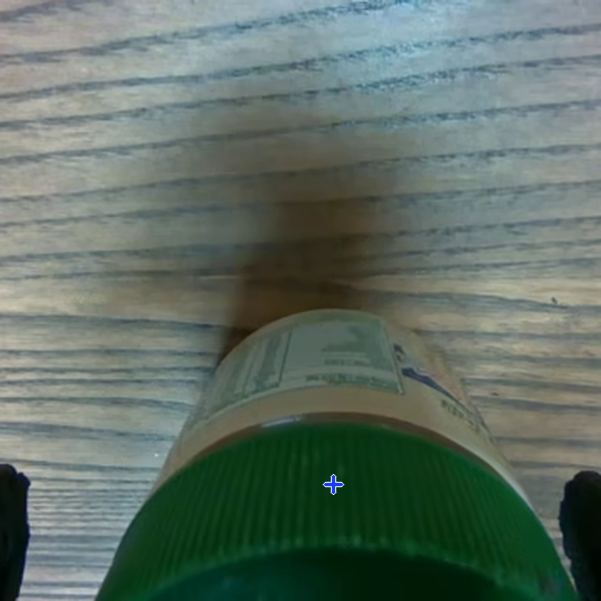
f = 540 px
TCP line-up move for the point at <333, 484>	Right by 3 mm, up by 24 mm
